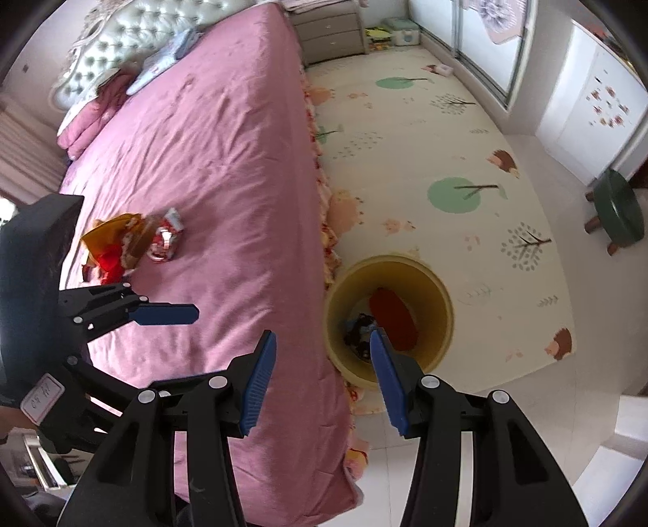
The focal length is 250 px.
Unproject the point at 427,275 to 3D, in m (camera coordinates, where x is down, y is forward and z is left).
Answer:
(0.008, 0.497, -0.224)

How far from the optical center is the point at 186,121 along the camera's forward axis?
0.470 meters

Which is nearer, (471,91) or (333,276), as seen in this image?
(333,276)

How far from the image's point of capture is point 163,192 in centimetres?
41.1

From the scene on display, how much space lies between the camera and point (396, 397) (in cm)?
7.7

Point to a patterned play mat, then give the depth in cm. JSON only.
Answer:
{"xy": [425, 170], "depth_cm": 83.7}

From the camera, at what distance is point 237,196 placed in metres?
0.356

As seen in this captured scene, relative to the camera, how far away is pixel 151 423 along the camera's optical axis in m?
0.052

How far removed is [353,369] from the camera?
513 millimetres

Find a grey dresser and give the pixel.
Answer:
(328, 36)

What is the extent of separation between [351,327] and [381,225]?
0.361m

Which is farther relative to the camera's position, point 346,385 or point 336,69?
point 336,69

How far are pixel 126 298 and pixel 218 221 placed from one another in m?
0.224

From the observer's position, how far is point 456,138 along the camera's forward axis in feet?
2.753

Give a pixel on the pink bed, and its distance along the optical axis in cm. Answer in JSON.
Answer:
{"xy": [211, 161], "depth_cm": 39.5}

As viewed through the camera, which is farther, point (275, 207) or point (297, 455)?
point (275, 207)

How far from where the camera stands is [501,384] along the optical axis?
0.595m

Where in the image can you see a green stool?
(619, 206)

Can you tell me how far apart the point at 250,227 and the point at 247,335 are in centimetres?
14.8

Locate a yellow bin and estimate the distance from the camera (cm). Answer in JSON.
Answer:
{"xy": [441, 300], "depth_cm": 49.5}

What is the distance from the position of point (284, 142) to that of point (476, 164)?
80.1cm

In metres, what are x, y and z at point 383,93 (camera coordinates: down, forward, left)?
(-0.908, 0.995, -0.307)
